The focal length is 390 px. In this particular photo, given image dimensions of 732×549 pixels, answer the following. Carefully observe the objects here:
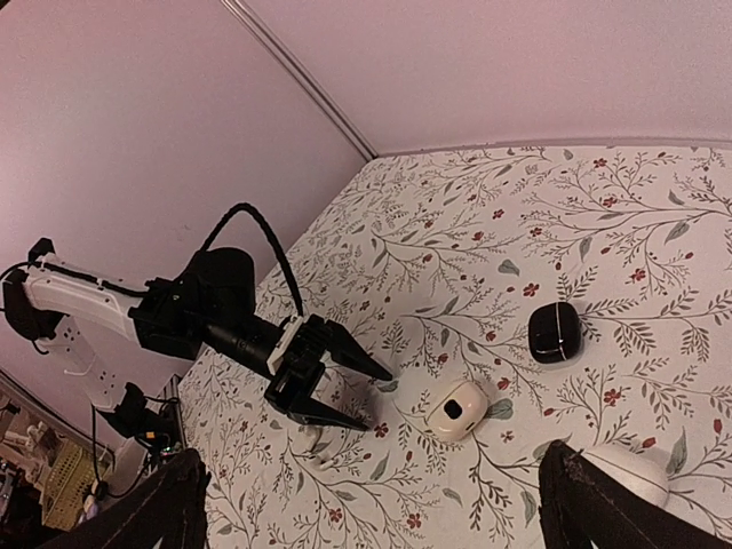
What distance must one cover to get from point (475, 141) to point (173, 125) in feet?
2.053

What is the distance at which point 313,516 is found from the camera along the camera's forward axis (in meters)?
0.333

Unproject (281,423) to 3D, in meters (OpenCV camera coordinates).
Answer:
(-0.110, 0.194, 0.467)

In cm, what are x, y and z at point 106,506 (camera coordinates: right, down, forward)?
(-58.4, 52.4, 62.8)

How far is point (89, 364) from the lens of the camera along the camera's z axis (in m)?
0.496

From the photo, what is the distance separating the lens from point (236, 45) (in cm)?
76.2

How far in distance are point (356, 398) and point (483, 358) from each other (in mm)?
152

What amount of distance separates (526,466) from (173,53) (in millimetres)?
945

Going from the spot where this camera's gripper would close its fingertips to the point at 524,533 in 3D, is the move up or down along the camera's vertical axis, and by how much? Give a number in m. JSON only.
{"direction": "down", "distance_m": 0.127}

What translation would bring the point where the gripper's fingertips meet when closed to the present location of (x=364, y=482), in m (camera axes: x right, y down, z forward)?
(-0.004, 0.144, 0.237)

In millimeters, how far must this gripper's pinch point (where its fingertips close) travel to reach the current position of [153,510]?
56

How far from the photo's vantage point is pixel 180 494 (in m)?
0.075

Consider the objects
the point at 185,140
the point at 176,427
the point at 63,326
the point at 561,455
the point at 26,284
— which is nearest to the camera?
the point at 561,455

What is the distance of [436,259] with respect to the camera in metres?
0.492

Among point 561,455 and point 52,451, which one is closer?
point 561,455

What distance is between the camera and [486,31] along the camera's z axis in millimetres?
432

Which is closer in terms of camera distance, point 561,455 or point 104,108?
point 561,455

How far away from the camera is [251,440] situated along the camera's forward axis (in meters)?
0.483

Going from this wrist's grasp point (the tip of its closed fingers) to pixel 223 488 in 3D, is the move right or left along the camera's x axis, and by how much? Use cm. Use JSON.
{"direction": "left", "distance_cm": 19.6}

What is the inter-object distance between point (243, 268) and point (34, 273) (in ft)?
0.965

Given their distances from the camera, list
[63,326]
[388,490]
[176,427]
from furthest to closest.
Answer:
1. [176,427]
2. [63,326]
3. [388,490]

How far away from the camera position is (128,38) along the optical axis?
0.635 meters

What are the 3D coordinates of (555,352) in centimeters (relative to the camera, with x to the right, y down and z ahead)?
(14.6, 6.3, 27.6)

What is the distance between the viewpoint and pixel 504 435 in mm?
277

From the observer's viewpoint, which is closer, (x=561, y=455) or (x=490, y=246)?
(x=561, y=455)

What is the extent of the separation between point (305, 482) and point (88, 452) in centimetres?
76.9

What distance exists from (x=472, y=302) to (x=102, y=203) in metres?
0.755
